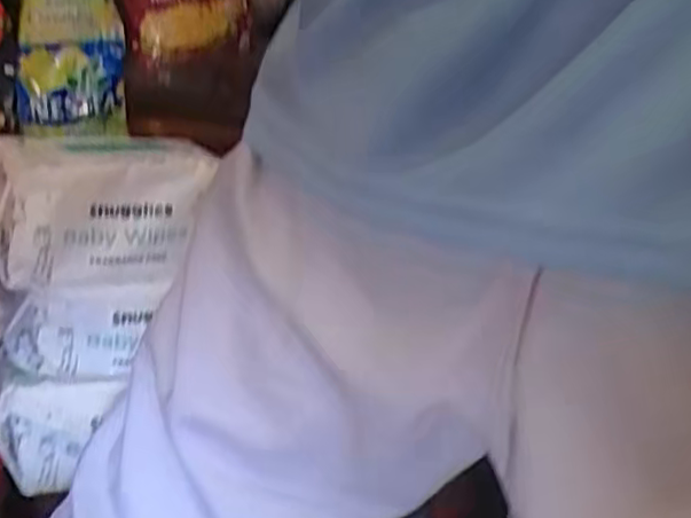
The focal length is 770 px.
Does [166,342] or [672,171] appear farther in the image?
[166,342]

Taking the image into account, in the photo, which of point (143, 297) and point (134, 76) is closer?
point (143, 297)

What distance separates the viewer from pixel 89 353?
22.17 inches

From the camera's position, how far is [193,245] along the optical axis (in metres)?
0.423

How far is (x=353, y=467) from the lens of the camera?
1.253 ft

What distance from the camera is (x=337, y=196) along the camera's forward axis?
325 millimetres

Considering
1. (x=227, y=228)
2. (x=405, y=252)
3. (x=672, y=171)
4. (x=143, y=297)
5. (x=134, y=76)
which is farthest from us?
(x=134, y=76)

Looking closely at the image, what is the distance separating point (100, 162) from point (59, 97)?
0.109 metres

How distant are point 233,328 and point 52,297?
0.209 m

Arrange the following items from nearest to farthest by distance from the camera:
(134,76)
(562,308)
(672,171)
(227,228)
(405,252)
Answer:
(672,171) < (562,308) < (405,252) < (227,228) < (134,76)

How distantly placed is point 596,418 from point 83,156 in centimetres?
38.9

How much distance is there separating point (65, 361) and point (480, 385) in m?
0.360

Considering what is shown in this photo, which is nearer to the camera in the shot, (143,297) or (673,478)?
(673,478)

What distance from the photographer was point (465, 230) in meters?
0.280

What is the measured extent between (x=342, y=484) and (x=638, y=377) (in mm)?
178

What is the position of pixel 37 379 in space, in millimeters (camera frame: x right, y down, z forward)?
(-227, 89, 562)

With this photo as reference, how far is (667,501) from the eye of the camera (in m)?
0.293

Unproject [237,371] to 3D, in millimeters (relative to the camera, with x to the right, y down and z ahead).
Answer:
(-56, 58, 398)

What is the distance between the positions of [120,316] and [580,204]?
0.391 m

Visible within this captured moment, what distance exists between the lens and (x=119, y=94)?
64.6cm

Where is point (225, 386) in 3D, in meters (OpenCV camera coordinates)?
(-0.063, 0.066, 0.399)

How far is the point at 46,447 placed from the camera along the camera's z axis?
55.7 cm

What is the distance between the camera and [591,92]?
0.247 meters
